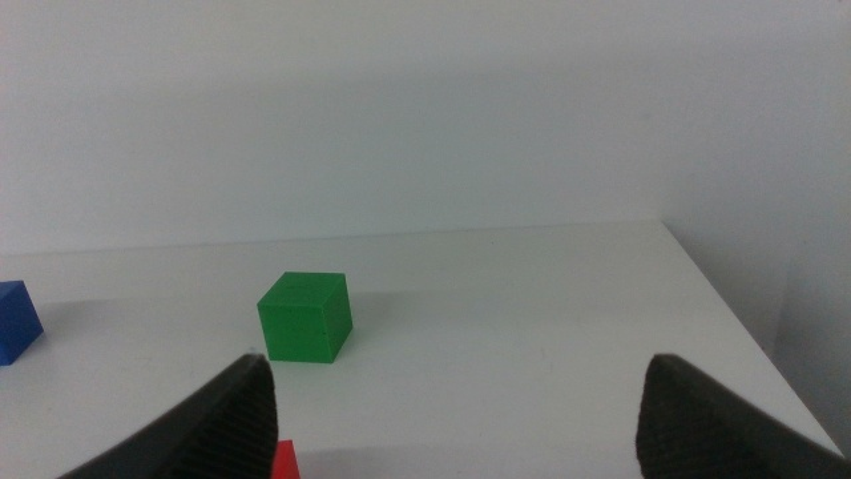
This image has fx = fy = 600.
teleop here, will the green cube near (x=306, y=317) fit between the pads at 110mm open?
yes
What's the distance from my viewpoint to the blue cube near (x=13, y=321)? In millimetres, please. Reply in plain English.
The scene depth at the blue cube near (x=13, y=321) is 493mm.
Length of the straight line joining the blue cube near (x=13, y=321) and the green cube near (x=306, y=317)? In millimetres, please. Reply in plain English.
In the real scene, the blue cube near (x=13, y=321) and the green cube near (x=306, y=317) are separated by 253mm, point to point.
